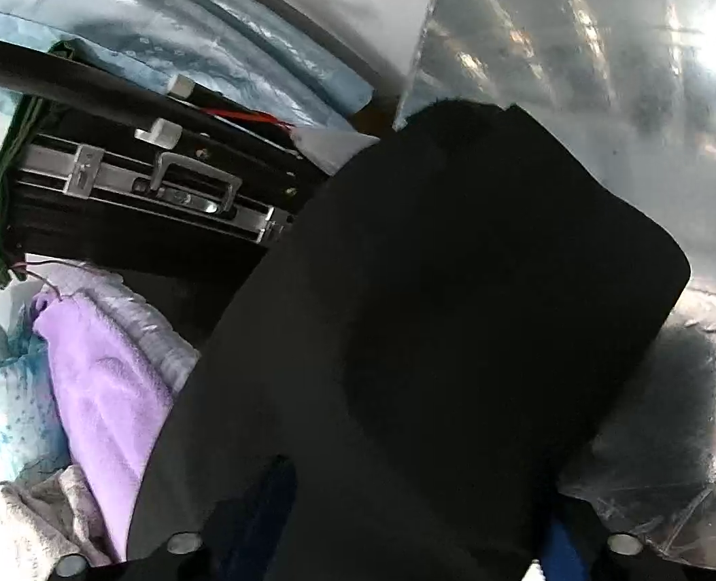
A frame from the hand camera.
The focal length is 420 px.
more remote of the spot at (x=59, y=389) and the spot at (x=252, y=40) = The spot at (x=252, y=40).
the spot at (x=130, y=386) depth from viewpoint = 288 millimeters.
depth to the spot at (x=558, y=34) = 238 millimeters.
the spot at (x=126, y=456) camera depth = 297 millimeters.
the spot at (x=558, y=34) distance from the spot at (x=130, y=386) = 413 millimeters.
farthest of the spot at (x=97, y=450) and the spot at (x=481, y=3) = The spot at (x=97, y=450).
